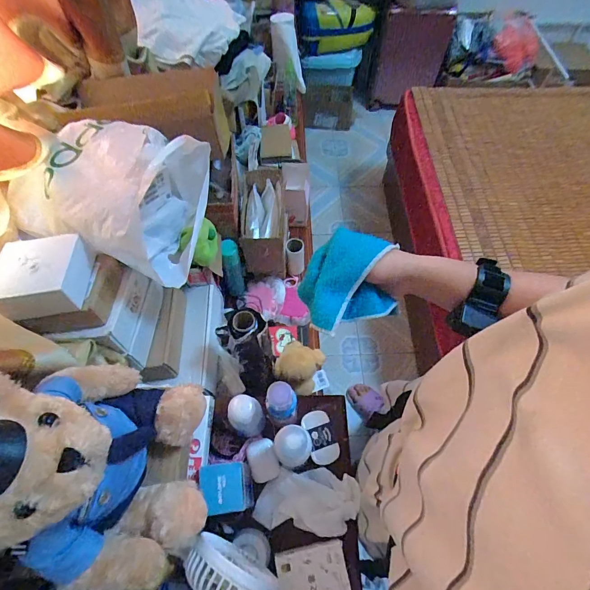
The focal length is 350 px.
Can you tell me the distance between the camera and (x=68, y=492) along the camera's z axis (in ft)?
0.744

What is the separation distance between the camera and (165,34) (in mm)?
856

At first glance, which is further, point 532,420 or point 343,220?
point 343,220

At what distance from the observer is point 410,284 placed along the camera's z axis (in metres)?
0.418

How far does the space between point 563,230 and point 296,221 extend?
83.4 cm

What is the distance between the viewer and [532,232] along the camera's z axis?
1097 mm

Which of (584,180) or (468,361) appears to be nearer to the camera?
(468,361)

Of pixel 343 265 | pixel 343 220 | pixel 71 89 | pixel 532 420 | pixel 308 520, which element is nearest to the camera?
pixel 532 420

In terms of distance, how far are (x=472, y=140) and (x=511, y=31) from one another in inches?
49.52

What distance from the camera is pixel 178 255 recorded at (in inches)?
23.05

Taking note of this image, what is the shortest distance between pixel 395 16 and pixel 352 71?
380 millimetres

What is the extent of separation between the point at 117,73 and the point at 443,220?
0.942 meters

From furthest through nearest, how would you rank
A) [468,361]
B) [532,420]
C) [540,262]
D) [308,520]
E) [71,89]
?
[540,262], [71,89], [308,520], [468,361], [532,420]

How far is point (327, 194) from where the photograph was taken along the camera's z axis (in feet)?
5.685

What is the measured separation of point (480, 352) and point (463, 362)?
21 millimetres

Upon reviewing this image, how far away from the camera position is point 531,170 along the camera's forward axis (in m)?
1.215

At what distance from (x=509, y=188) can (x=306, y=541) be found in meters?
1.189

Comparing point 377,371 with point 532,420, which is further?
point 377,371

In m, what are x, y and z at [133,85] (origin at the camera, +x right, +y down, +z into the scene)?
(-0.315, -0.408, 0.689)

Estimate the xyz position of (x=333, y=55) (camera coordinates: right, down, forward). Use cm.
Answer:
(20.3, -126.0, 186.0)

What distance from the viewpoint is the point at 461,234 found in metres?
1.099

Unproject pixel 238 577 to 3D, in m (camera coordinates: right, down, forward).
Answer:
(-0.053, 0.263, 0.330)

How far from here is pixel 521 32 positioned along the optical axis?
76.13 inches
